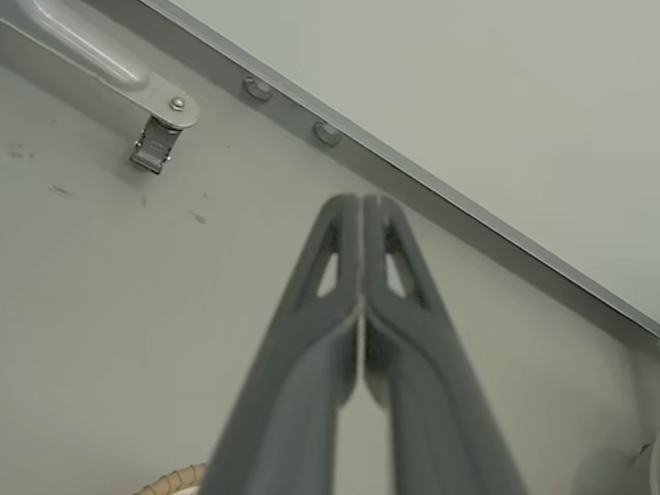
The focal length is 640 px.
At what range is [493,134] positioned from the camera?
2.287ft

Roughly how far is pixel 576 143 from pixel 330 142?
29.8 centimetres

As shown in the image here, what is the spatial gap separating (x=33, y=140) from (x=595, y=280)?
0.690 meters

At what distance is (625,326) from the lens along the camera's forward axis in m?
0.980

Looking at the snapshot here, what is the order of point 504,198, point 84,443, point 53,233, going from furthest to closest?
point 504,198
point 53,233
point 84,443

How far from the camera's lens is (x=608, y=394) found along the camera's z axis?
0.875 meters

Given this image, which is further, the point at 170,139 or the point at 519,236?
the point at 519,236

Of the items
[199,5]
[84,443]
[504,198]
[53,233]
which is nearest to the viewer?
[84,443]

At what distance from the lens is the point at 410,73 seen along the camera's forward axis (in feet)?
2.164

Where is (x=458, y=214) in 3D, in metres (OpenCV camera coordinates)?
(0.184, -0.049, 0.895)

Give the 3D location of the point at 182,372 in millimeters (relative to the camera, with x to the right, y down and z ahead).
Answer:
(-125, 106, 564)

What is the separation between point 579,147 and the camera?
2.257ft

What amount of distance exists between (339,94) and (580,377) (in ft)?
1.638

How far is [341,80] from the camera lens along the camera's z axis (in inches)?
26.87

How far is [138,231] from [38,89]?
175 millimetres

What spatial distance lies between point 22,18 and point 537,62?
482 millimetres

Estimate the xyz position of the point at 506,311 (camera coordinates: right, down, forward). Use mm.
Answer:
(233, 81, 847)

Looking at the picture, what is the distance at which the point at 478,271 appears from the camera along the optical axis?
855mm

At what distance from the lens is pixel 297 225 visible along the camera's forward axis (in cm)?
71.4

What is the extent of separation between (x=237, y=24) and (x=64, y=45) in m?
0.184

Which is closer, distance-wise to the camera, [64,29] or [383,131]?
[64,29]

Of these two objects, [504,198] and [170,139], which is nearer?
[170,139]

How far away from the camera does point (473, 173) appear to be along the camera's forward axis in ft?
2.450
